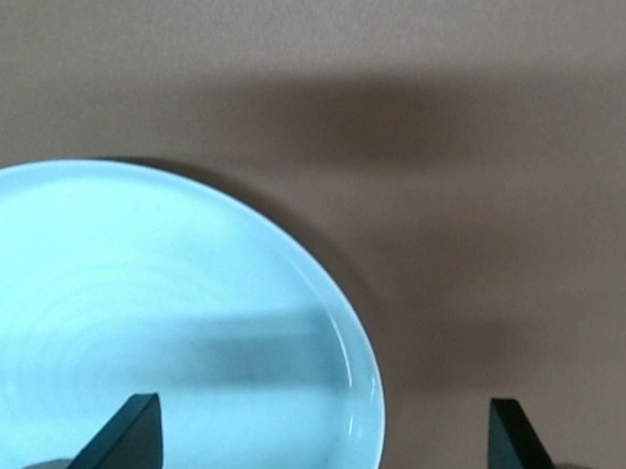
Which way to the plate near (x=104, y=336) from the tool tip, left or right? left
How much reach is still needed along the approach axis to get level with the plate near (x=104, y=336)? 3.9 centimeters
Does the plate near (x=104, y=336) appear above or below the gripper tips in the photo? above
